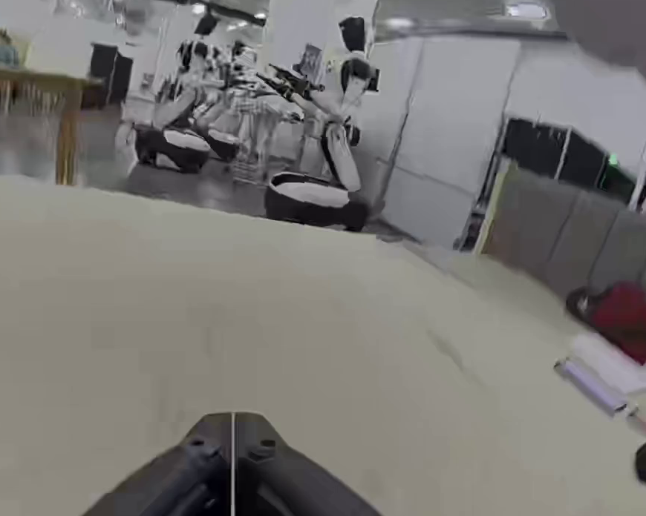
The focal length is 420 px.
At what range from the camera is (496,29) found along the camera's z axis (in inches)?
104.76

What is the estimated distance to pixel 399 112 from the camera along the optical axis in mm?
3551

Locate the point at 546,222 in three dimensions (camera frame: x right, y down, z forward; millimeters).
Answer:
(716, -103, 1244)

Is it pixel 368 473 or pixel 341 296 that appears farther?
pixel 341 296

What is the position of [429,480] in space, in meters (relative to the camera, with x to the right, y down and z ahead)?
(0.106, 0.203, 0.354)

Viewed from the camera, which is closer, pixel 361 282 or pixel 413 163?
pixel 361 282

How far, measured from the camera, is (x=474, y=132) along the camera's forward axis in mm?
2920

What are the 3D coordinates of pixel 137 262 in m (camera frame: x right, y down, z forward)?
(-0.282, 0.010, 0.602)

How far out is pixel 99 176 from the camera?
2.64m

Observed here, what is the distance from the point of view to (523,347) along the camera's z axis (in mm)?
693

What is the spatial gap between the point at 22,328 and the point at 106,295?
131 millimetres

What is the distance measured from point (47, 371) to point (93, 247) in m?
0.32

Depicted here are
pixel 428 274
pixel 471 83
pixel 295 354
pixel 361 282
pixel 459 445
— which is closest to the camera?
pixel 459 445

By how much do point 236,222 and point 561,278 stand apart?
37.93 inches

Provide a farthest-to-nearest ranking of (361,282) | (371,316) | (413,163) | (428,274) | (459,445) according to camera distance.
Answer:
(413,163) → (428,274) → (361,282) → (371,316) → (459,445)

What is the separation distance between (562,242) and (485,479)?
103.1 cm

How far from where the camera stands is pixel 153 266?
0.61 meters

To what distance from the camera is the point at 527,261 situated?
4.268 feet

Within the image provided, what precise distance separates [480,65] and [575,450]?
3.02 metres

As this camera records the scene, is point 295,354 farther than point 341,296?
No

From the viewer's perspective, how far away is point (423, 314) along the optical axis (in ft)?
2.34

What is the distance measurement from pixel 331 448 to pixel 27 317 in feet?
1.16

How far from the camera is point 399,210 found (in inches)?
141.53
